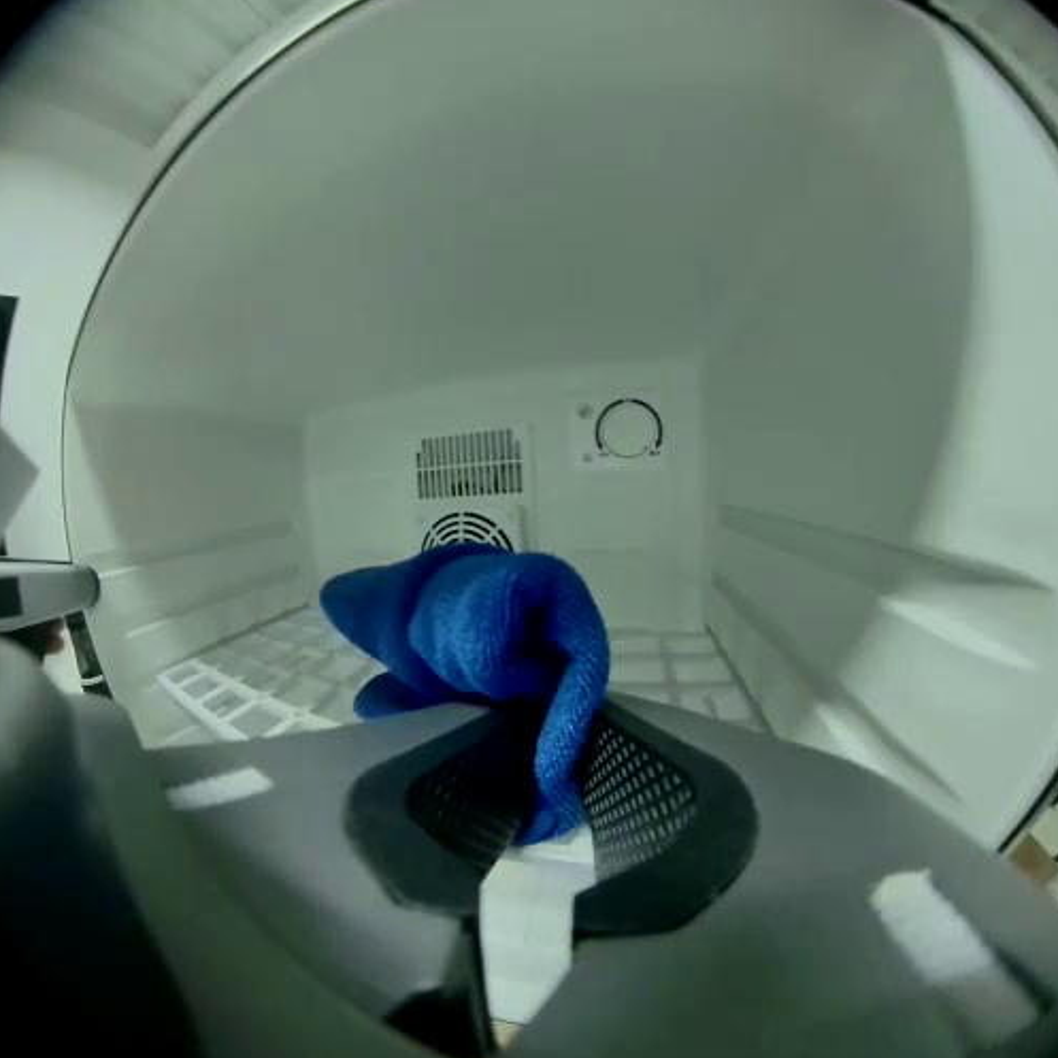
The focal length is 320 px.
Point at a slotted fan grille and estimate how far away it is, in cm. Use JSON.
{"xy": [469, 467], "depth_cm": 23.6}
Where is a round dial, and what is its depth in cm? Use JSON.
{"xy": [629, 431], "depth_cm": 21.1}
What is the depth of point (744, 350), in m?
0.13
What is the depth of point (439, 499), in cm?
24.2
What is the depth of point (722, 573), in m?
0.17
